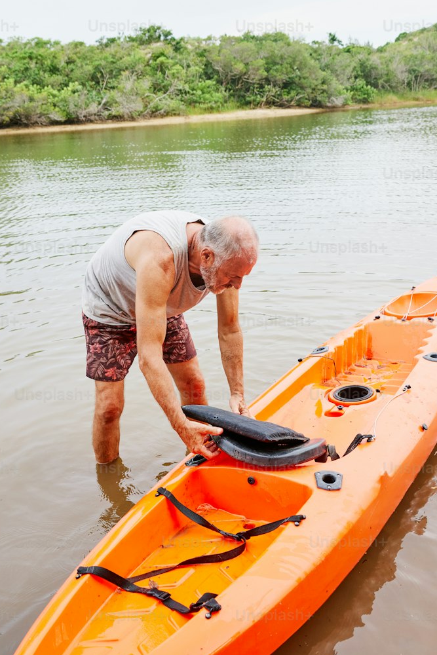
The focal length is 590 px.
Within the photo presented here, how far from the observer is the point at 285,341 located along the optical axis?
6.24 m

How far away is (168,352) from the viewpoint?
3892mm

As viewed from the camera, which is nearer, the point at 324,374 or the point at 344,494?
the point at 344,494

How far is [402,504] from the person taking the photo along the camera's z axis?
3.71 m

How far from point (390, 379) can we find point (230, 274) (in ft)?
7.79

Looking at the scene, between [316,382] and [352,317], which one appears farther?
[352,317]

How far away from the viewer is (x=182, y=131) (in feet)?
112

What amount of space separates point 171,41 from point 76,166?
134 ft

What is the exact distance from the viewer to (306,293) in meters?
7.56

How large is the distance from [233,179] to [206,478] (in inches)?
553

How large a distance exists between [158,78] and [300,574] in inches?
1908

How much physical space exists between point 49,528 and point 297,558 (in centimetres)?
176

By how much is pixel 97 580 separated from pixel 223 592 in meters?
0.63

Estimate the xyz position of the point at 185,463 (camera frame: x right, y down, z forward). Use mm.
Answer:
(-196, 804, 3469)

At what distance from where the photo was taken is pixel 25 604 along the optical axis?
10.3ft

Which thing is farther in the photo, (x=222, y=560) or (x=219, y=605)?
(x=222, y=560)

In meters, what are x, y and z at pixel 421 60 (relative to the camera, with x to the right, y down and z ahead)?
(19.86, -26.04, 58.05)

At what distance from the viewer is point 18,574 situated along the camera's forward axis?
3.37m

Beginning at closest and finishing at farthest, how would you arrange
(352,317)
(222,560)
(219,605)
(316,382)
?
1. (219,605)
2. (222,560)
3. (316,382)
4. (352,317)

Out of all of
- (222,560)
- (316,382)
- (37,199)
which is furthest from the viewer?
(37,199)

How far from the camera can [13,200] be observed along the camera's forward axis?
14777mm

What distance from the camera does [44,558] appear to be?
11.4 feet

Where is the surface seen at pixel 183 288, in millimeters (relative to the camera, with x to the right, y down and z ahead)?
(-193, -213, 3267)
